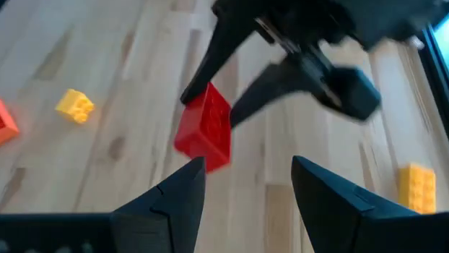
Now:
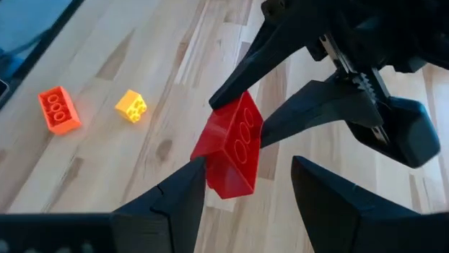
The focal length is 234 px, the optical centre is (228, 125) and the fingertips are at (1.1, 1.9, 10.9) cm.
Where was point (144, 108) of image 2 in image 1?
[91, 106]
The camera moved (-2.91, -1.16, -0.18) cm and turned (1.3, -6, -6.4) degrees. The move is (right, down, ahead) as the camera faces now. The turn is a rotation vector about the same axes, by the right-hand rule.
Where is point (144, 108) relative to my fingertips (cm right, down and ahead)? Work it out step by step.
Match in image 1: (91, 106)
Lens distortion: small, but there's too little parallax to triangulate reliably
Depth by eye ≈ 33.6 cm
Right of the camera ≈ -12.1 cm
Down from the camera ≈ -2.6 cm
Offset = (right, down, depth) - fingertips = (-12.1, -2.6, 33.6) - (1.1, 1.9, 10.9) = (-13.2, -4.5, 22.7) cm
Between the fingers? no
